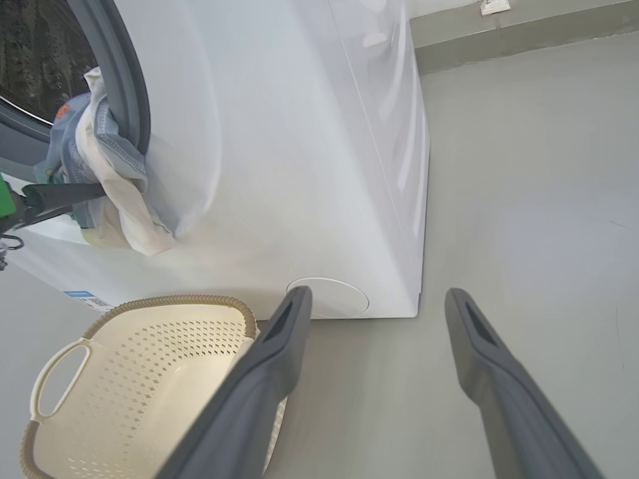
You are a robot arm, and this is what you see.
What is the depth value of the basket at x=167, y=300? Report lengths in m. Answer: 0.487 metres
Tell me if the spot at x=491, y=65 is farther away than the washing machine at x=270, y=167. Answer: yep
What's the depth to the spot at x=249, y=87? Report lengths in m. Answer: 0.231 metres
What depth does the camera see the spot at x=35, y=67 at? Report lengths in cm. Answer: 54.1 centimetres
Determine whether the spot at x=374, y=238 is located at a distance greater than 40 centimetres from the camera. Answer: nope
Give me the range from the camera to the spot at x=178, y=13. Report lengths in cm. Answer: 22.0 centimetres
